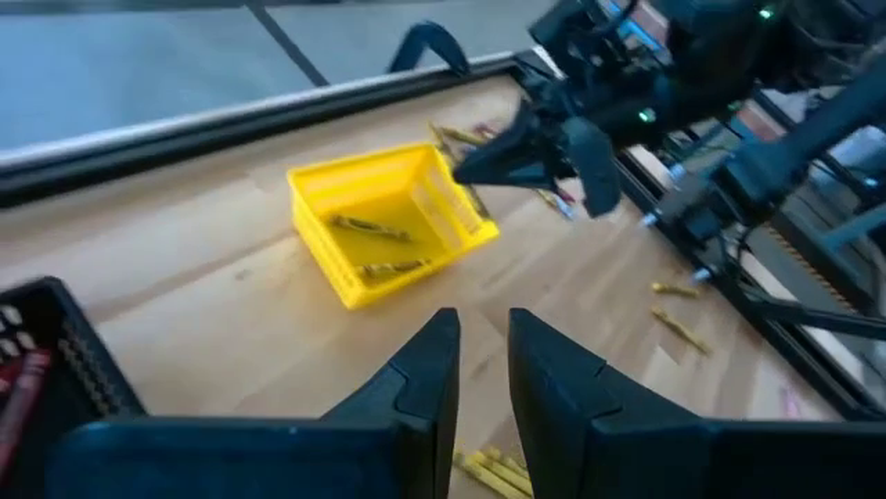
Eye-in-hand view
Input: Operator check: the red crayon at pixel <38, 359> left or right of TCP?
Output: Looks like left.
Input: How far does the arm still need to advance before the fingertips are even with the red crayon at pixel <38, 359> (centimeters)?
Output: Roughly 10.8 centimeters ahead of the tips.
